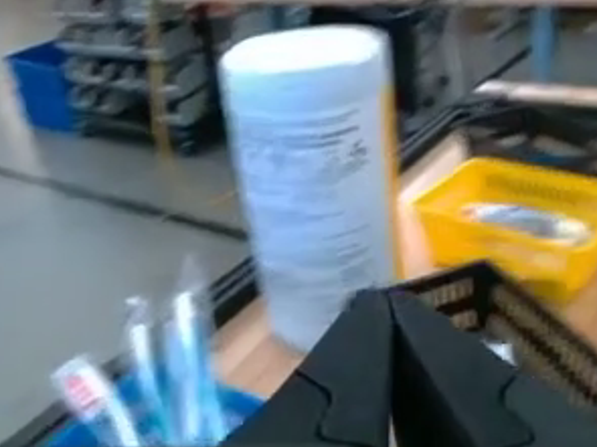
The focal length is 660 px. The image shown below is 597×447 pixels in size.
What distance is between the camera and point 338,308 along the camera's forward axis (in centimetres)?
44.6

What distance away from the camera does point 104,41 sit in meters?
3.263

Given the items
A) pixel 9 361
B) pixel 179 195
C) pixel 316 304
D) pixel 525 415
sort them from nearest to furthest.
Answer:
pixel 525 415
pixel 316 304
pixel 9 361
pixel 179 195

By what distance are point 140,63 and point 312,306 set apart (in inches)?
117.55

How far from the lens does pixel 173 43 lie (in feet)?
10.072

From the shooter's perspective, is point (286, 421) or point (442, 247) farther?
point (442, 247)

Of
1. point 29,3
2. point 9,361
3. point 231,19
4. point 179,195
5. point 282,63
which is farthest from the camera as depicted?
point 29,3

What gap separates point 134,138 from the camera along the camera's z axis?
11.443 ft

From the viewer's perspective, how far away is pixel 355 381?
0.241 ft

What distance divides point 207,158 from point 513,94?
233.5 cm

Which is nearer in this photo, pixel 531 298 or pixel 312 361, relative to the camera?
pixel 312 361

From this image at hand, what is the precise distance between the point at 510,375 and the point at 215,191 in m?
2.756

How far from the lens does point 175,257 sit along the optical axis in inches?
92.01

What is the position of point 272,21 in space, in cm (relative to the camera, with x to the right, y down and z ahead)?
(-11.2, -87.9, 283.7)

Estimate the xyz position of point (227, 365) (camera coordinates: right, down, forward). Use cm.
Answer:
(-5.1, 10.3, 48.2)

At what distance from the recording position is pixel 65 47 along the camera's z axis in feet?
11.401

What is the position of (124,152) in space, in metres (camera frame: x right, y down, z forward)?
(-0.873, -0.358, 3.338)

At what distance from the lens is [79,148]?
11.435ft

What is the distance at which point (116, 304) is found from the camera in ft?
6.971

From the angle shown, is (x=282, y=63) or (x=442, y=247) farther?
(x=442, y=247)

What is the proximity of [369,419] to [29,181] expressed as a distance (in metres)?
3.361
